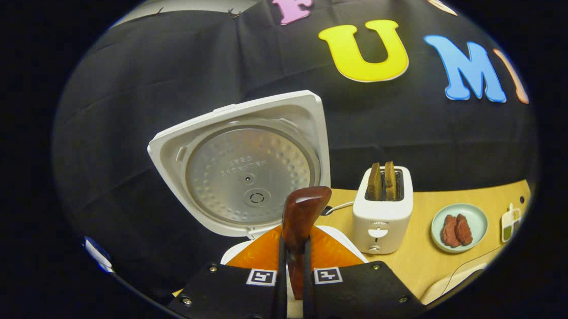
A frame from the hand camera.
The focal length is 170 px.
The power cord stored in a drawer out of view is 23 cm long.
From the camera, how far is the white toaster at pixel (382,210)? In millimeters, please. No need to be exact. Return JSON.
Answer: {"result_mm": 243}
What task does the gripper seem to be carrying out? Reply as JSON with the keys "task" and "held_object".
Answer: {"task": "using a utensil at the open cooker", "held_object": "reddish-brown utensil"}
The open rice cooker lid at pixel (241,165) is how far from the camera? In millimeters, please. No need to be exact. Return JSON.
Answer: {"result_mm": 196}
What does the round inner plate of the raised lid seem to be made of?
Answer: Metal
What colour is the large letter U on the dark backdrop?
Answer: Yellow
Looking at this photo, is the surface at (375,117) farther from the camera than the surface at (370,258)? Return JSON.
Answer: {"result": true}
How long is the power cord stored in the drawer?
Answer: The power cord in the drawer is 23 cm long.
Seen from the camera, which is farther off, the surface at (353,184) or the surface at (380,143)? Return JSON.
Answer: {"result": "surface at (353,184)"}
